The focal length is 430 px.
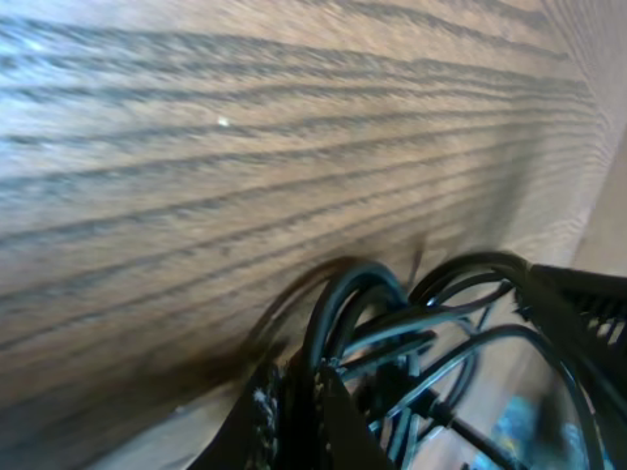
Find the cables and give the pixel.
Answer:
(409, 320)

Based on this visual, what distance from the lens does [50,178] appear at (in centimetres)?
5.3

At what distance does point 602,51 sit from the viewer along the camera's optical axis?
1.069 ft

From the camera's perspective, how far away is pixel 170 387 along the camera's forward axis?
0.272 feet

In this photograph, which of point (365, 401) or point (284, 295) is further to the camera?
point (365, 401)

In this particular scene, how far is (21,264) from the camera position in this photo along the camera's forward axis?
54mm

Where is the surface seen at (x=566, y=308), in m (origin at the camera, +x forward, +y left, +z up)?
(0.185, -0.109, -0.032)

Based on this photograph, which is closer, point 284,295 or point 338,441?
point 338,441

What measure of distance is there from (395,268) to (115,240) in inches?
4.15

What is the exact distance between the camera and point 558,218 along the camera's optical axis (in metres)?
0.45

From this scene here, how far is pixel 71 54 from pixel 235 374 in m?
0.07

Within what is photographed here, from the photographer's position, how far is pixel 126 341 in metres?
0.07

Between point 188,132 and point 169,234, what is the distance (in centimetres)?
1.7

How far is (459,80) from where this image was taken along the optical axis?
139mm

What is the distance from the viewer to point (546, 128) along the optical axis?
0.26 metres

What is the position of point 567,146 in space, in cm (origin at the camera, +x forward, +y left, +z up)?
(34.5, -20.5, 7.1)

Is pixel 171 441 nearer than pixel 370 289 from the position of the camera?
Yes

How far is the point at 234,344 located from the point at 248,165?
0.133 ft
